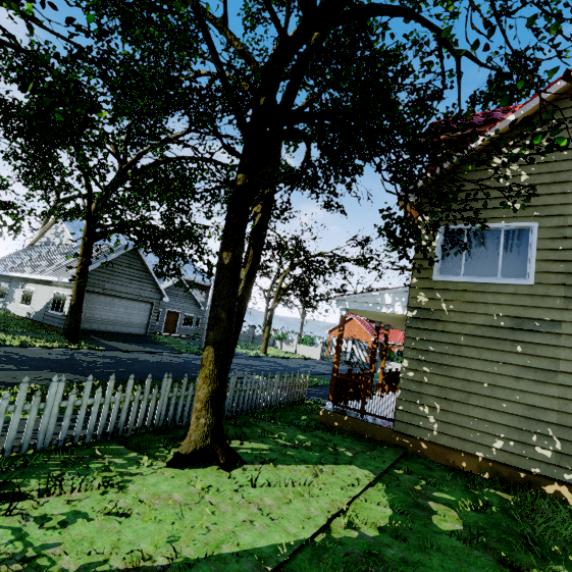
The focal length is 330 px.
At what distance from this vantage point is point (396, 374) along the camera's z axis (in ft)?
46.9

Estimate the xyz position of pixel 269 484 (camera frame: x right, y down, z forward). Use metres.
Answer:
(-0.24, 2.90, 4.73)

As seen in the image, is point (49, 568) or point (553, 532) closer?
point (49, 568)

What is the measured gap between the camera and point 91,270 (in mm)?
20576

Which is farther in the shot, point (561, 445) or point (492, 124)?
point (492, 124)

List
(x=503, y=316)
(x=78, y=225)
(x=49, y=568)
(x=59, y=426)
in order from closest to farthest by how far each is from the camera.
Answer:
1. (x=49, y=568)
2. (x=59, y=426)
3. (x=503, y=316)
4. (x=78, y=225)

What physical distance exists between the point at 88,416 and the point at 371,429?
20.9ft

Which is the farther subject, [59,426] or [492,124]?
[492,124]

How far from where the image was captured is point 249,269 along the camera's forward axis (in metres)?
12.6

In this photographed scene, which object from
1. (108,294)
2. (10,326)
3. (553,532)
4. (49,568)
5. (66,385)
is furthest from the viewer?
(108,294)

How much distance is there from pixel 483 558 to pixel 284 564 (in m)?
2.51

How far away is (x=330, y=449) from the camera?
679 centimetres

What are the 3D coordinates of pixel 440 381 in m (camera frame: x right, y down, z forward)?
(3.56, 2.21, 7.41)

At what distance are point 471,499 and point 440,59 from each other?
10.4 m

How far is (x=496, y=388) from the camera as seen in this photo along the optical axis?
684 cm

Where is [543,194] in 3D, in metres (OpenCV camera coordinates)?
(5.66, -2.01, 7.09)

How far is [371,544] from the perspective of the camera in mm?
3772

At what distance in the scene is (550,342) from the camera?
6.50m

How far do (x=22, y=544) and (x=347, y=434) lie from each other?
21.1ft

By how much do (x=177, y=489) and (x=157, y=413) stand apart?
2.51 m

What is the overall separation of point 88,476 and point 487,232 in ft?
29.1

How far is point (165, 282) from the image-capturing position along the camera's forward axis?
1240 inches

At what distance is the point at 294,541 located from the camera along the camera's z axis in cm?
355
